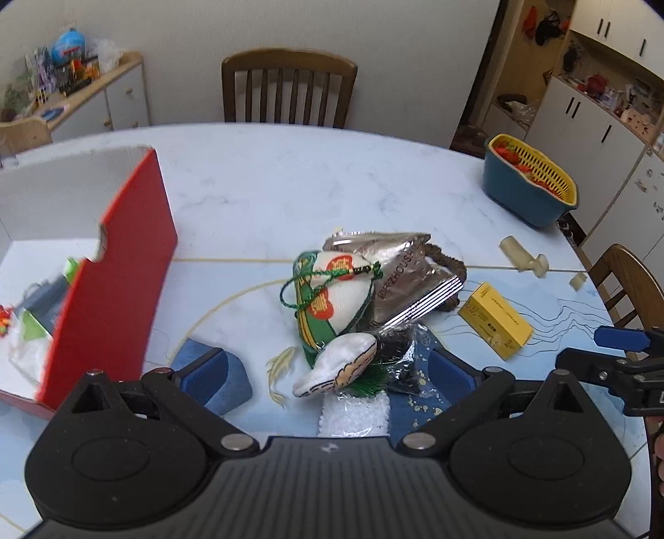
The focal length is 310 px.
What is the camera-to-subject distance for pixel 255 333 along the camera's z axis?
245 millimetres

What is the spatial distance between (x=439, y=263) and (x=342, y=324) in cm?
17.1

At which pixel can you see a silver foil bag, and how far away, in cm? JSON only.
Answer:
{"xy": [397, 273], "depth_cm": 23.1}

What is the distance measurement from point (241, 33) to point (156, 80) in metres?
0.361

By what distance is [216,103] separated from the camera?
983mm

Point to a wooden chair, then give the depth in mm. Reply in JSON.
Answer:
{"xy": [290, 60], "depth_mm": 842}

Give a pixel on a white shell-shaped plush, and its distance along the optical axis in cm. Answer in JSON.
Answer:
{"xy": [336, 367], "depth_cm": 16.8}

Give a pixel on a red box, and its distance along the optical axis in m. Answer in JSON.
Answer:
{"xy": [112, 286], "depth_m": 0.165}

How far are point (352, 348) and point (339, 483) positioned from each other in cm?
12.4

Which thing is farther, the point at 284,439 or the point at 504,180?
the point at 504,180

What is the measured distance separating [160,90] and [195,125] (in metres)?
0.732

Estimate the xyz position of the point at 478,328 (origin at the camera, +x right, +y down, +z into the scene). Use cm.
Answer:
(14.3, 5.0, 27.0)

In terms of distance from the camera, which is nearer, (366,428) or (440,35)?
(366,428)

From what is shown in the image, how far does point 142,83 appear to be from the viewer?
820mm

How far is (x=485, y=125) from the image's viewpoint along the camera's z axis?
248.4cm

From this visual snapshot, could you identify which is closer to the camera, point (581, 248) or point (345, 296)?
point (345, 296)

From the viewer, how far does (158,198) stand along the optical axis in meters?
0.230

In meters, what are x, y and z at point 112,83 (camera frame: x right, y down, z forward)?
(-0.639, -0.569, 0.615)

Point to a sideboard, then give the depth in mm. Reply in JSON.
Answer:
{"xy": [94, 95], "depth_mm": 544}

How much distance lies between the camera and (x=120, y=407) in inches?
2.48

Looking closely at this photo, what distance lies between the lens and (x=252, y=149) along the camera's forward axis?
0.417 meters

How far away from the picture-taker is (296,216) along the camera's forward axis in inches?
13.28
